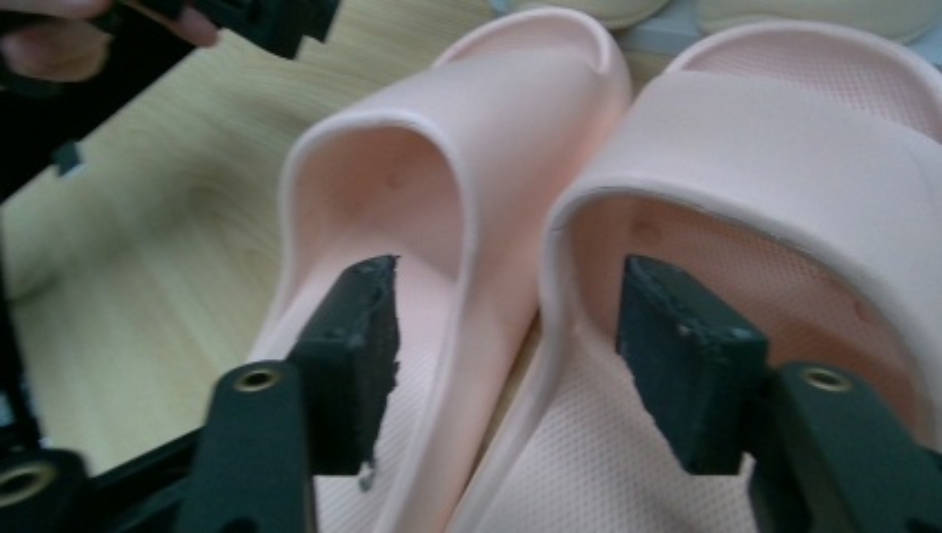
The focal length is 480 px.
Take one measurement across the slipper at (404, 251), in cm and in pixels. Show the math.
Physical span: about 9.8 cm
Endpoints: (280, 199), (533, 307)
Apparent span = sqrt((533 - 280)^2 + (307 - 199)^2) = 275 px
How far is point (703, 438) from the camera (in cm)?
7.1
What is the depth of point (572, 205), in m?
0.11
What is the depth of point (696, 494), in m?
0.14
